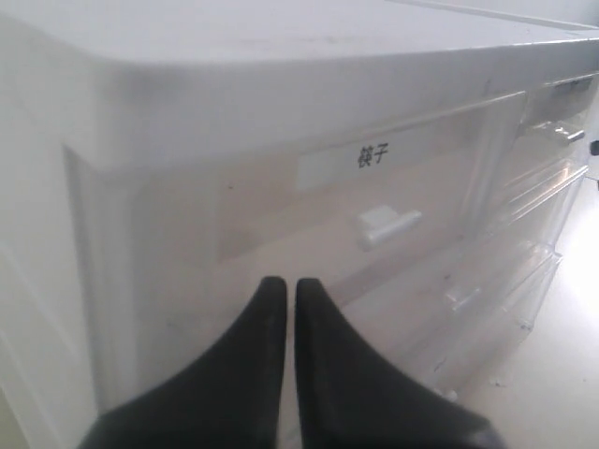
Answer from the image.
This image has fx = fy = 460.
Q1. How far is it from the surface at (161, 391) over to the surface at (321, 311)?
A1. 4.1 cm

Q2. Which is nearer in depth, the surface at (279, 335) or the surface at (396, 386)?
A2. The surface at (396, 386)

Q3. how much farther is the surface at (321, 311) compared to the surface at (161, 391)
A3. 3.3 cm

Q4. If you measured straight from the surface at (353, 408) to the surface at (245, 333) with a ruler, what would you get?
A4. 3.1 cm

